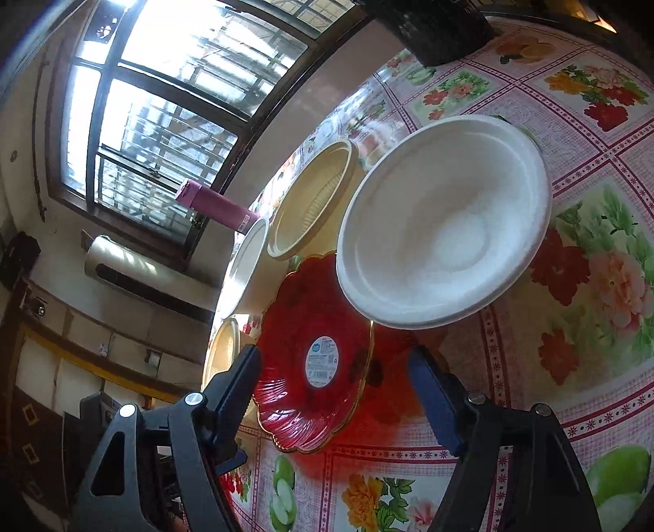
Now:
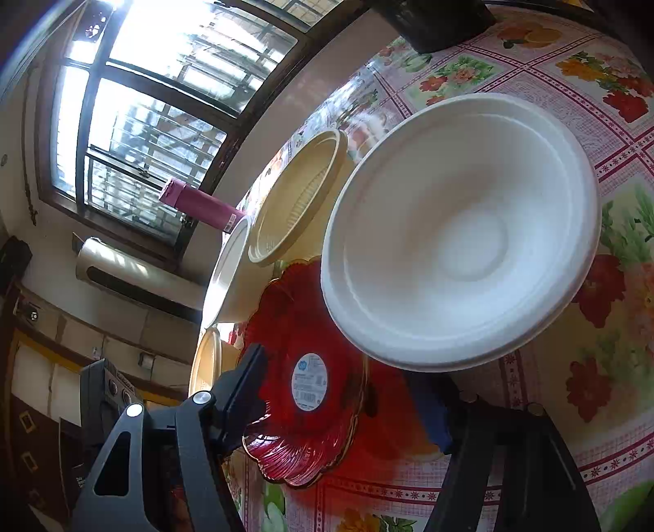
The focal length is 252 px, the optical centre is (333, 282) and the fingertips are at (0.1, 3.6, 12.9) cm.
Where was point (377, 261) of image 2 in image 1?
[383, 253]
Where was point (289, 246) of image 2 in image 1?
[306, 243]
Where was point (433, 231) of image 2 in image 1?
[431, 230]
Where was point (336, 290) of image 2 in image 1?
[350, 276]
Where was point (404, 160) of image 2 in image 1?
[406, 171]
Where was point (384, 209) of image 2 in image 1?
[389, 211]
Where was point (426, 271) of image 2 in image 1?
[424, 262]
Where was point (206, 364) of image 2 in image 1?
[222, 352]
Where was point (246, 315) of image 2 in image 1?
[264, 305]
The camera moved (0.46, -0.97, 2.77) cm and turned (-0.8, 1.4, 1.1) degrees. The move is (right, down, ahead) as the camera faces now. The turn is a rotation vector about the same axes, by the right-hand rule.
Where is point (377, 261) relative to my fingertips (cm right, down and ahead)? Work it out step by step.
Same point in image 1: (383, 253)
Lens distortion: too large to triangulate
Depth by eye ≈ 13.0 cm
Right of the camera = (x - centre x) · depth / focal length = (377 - 333) · 13.0 / 252 = 2.3 cm
Down from the camera = (y - centre y) · depth / focal length = (261 - 282) · 13.0 / 252 = -1.1 cm
From the fingertips = (right, down, depth) - fingertips = (2.3, -1.1, 13.0) - (0.1, 3.6, 12.9) = (2.2, -4.7, 0.1) cm
If I closed now, would that point be between the fingertips? no
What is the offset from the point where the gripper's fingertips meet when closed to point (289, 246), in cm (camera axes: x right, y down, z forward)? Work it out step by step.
Same point in image 1: (306, 243)
Lens distortion: too large to triangulate
Depth by eye ≈ 16.8 cm
Right of the camera = (x - centre x) · depth / focal length = (289 - 333) · 16.8 / 252 = -2.9 cm
Down from the camera = (y - centre y) · depth / focal length = (246 - 282) · 16.8 / 252 = -2.4 cm
From the fingertips = (right, down, depth) - fingertips = (-2.9, -2.4, 16.8) - (0.1, 3.6, 12.9) = (-3.0, -6.0, 3.9) cm
If I closed now, would that point be between the fingertips? no
